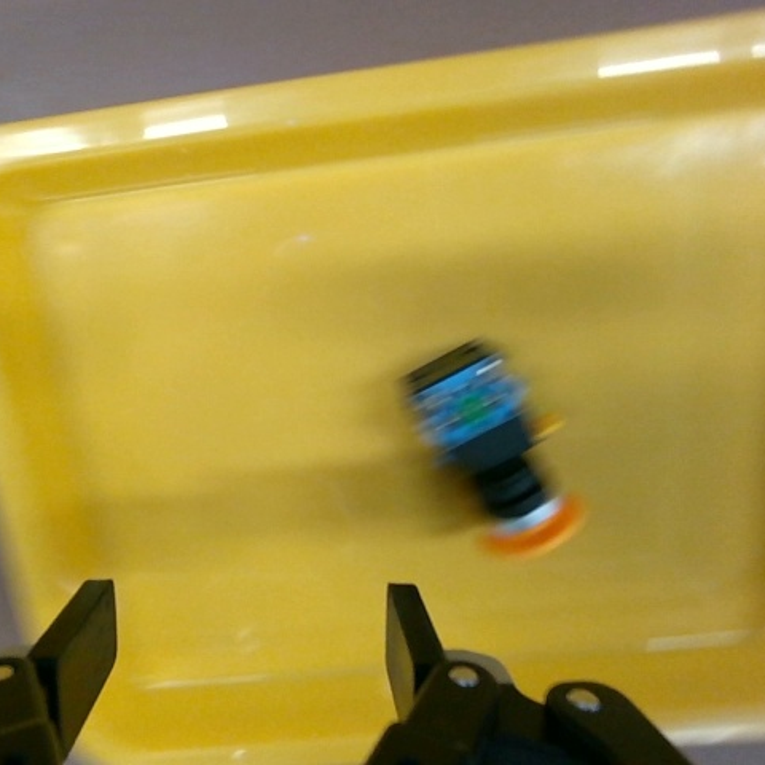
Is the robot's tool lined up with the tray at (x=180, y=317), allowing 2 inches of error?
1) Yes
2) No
2) No
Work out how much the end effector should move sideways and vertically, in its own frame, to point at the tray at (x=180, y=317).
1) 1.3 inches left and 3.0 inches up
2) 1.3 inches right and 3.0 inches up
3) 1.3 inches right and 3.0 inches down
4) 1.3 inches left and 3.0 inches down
1) 1.3 inches left and 3.0 inches up
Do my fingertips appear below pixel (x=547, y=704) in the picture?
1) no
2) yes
1) no
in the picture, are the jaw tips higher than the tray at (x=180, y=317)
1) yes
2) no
2) no
